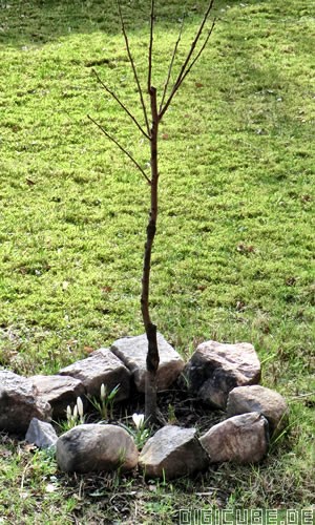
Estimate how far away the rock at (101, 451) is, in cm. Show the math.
Edges: (55, 453), (137, 447)
Physical span: about 32.7 cm
Apparent span = sqrt((137 - 55)^2 + (453 - 447)^2) = 82 px
Focal length: about 830 px
Distance from the camera = focal length * physical span / apparent span = 830 * 32.7 / 82 = 331.0 cm
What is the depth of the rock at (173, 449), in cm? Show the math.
Edges: (138, 458), (209, 458)
Physical span: about 28.3 cm
Apparent span = 209 - 138 = 71 px
Distance from the camera = focal length * physical span / apparent span = 830 * 28.3 / 71 = 330.8 cm
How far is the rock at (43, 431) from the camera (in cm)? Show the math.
Edges: (27, 429), (57, 440)
Physical span: about 13.3 cm
Apparent span = sqrt((57 - 27)^2 + (440 - 429)^2) = 32 px
Distance from the camera = focal length * physical span / apparent span = 830 * 13.3 / 32 = 345.0 cm
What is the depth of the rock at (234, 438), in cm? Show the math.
Edges: (199, 438), (268, 438)
Physical span: about 28.5 cm
Apparent span = 268 - 199 = 69 px
Distance from the camera = focal length * physical span / apparent span = 830 * 28.5 / 69 = 342.8 cm
